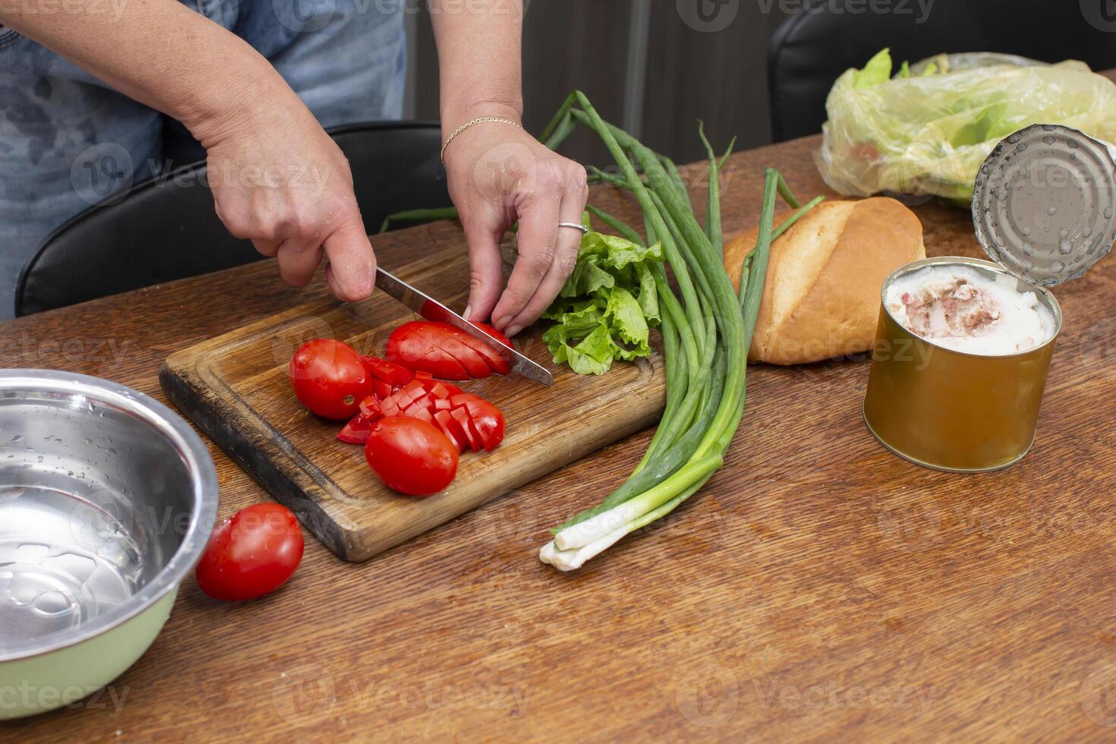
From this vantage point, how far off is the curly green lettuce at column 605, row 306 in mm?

1009 millimeters.

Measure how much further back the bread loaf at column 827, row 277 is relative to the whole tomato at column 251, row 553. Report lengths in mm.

190 millimeters.

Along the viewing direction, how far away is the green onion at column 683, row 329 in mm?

980 millimeters.

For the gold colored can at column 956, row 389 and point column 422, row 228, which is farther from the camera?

Point column 422, row 228.

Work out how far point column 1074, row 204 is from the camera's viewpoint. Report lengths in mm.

892 millimeters.

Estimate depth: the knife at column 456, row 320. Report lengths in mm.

978 millimeters.

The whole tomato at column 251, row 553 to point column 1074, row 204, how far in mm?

493 millimeters.

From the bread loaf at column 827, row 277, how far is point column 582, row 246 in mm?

160 millimeters.

